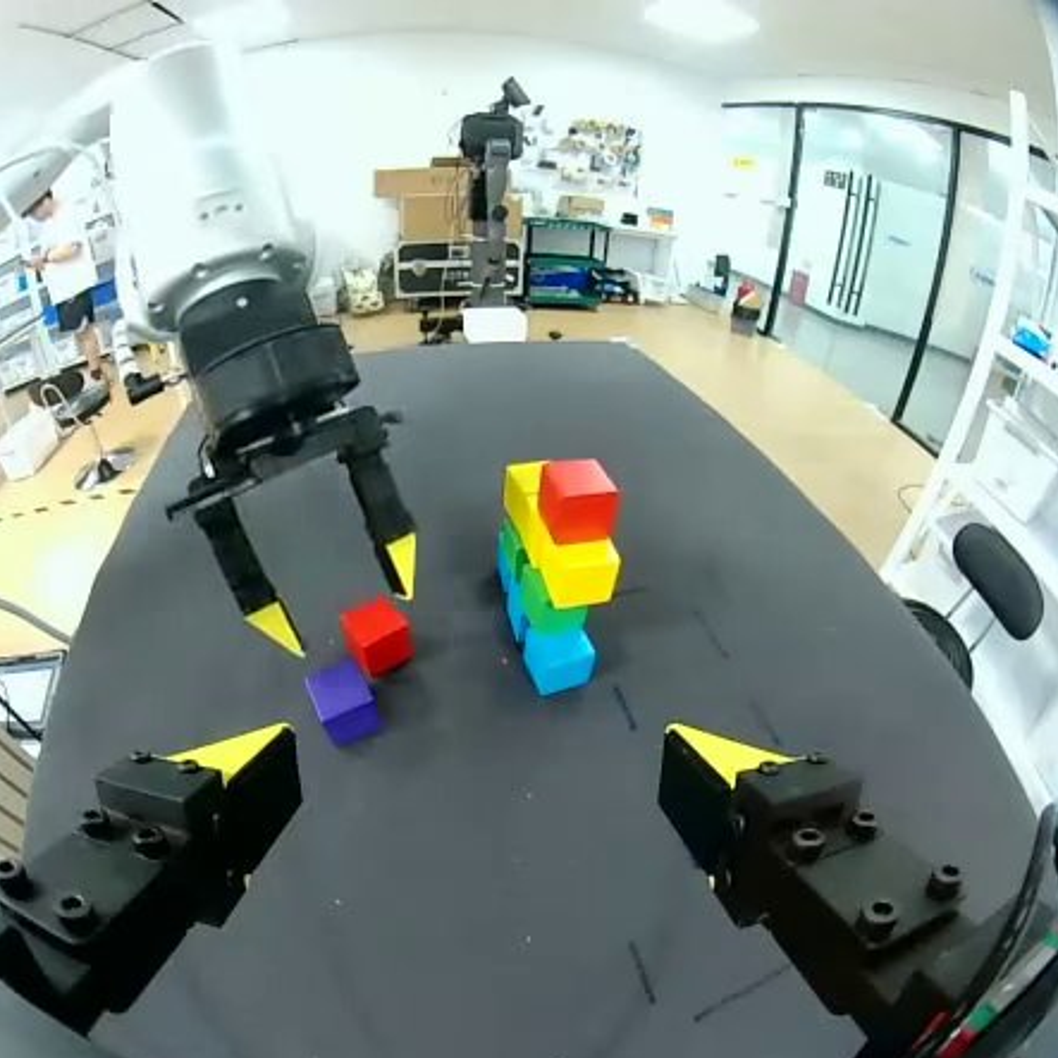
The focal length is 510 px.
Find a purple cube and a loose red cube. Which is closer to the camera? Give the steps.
Purple cube: pixel (340, 700), depth ~ 24.0 cm
Loose red cube: pixel (378, 634), depth ~ 27.3 cm
Compare the depths: 24.0 < 27.3
Closer to the camera: purple cube
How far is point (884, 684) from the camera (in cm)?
28.1
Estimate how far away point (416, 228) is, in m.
2.95
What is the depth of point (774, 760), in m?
0.08
